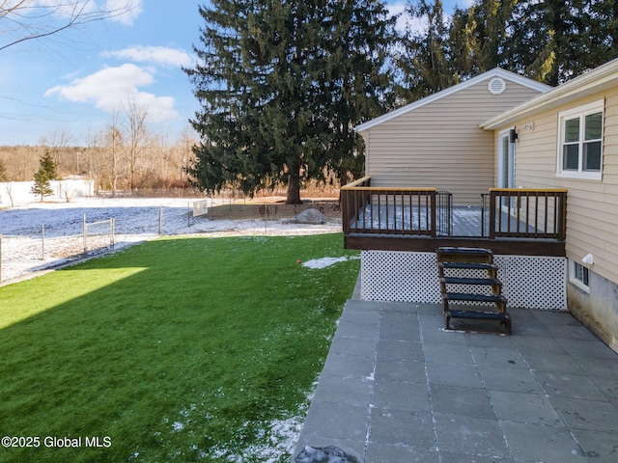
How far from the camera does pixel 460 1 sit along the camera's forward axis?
20.6 metres

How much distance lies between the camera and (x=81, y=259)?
465 inches

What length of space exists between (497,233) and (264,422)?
4.36m

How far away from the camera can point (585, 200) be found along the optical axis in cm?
542

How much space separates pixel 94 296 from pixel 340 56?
16.4 meters

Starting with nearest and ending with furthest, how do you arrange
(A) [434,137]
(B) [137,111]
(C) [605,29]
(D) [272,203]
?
1. (A) [434,137]
2. (C) [605,29]
3. (D) [272,203]
4. (B) [137,111]

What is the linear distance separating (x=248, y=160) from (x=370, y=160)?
10124 millimetres

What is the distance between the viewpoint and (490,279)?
6004 millimetres

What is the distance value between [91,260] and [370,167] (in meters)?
7.97

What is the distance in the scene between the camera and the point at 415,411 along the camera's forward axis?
12.1 feet

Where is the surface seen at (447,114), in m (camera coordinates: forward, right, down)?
(10.99, 3.55, -3.00)

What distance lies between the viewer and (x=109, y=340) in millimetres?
5836

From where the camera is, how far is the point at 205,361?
5.09m

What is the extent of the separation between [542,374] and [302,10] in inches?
811

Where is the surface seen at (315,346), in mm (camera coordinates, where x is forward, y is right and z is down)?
(5375, 79, 1444)

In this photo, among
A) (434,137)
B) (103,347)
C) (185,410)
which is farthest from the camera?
(434,137)

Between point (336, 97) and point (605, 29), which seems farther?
point (336, 97)

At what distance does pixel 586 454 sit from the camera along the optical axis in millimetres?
3068

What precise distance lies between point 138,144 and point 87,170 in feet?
47.5

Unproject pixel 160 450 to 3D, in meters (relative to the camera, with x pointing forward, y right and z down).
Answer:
(3.40, -1.17, 1.74)

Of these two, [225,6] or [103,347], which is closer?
[103,347]

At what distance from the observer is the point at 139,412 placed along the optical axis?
399 centimetres

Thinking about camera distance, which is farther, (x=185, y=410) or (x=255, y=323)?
(x=255, y=323)
